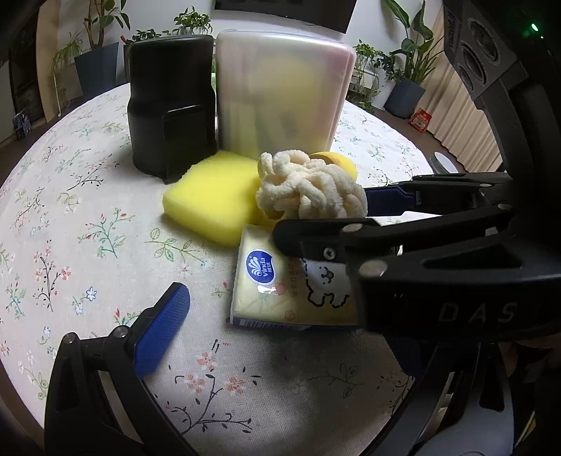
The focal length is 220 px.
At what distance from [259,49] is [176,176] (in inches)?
4.55

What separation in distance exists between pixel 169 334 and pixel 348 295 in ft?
0.291

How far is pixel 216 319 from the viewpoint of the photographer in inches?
4.14

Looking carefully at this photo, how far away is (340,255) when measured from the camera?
2.92 inches

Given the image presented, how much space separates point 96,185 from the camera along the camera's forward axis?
13.9 centimetres

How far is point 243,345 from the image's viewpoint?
0.099 meters

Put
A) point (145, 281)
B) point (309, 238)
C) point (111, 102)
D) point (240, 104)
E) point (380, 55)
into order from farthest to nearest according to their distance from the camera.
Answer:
1. point (380, 55)
2. point (111, 102)
3. point (240, 104)
4. point (145, 281)
5. point (309, 238)

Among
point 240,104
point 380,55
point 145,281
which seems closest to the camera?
point 145,281

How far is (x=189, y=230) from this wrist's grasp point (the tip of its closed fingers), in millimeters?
67

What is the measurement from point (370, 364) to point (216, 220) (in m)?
0.125

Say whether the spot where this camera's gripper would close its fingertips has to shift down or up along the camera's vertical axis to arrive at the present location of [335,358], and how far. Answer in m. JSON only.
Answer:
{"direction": "down", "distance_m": 0.040}

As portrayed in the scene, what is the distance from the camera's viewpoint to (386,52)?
168.2cm

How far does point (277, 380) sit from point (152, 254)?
10.3 cm

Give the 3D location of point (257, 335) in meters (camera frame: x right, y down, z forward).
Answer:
(-0.011, 0.059, 0.104)

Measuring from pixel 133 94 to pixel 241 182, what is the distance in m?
0.116

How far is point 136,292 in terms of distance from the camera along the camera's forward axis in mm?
102

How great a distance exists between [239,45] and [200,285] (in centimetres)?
15.0

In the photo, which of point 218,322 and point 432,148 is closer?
point 218,322

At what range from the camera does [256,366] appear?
9.3cm

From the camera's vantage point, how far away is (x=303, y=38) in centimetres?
10.3

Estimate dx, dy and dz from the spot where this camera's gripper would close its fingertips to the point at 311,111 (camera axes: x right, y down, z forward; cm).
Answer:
(2.5, -11.9, 1.5)

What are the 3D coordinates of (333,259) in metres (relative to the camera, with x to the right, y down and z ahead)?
(0.020, 0.013, 0.077)

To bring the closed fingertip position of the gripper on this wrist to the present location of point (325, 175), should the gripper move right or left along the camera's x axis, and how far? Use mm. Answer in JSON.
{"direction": "right", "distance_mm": 22}

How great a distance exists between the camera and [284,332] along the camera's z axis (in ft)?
0.353

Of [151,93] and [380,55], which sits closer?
[151,93]

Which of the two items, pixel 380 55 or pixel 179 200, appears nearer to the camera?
pixel 179 200

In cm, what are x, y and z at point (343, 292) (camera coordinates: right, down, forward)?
(3.3, 3.4, 10.2)
